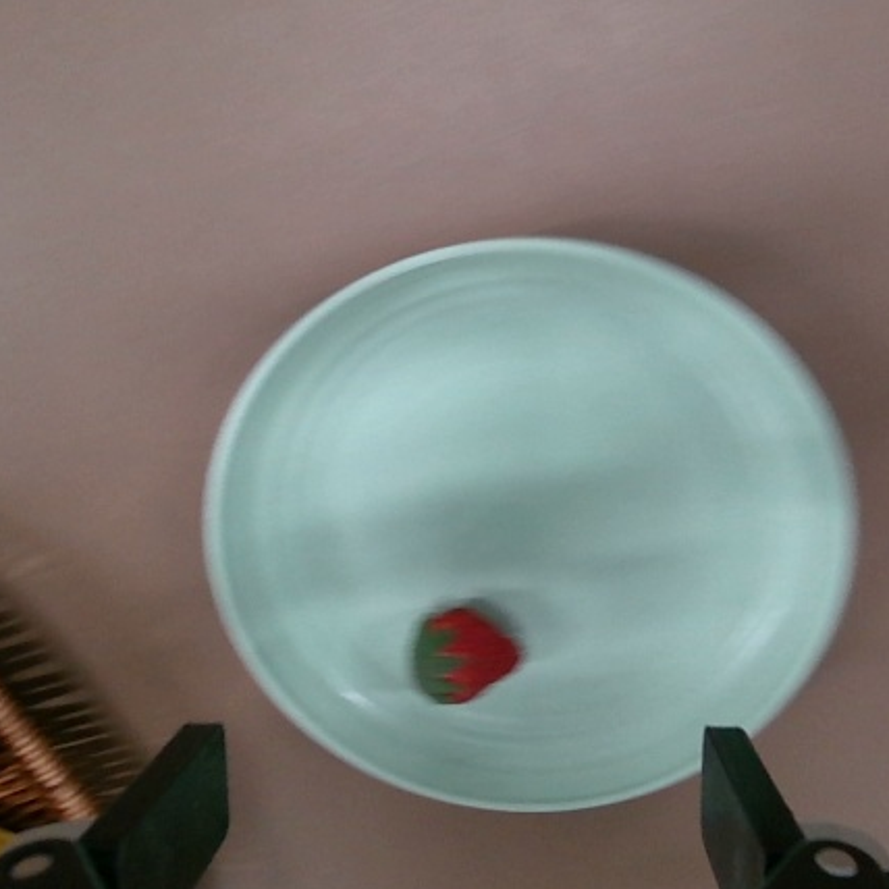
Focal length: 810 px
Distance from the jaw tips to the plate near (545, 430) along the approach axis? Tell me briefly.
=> The plate: 97mm.
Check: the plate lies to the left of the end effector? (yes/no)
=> no
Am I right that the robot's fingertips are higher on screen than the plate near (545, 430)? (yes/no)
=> No.
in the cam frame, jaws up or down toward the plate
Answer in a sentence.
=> It's up.
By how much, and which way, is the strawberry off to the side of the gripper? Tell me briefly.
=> Estimate: 6mm to the left.
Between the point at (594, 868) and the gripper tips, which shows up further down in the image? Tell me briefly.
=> In the image, the point at (594, 868) appears further down.
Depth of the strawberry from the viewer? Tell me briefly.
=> 260mm, roughly.
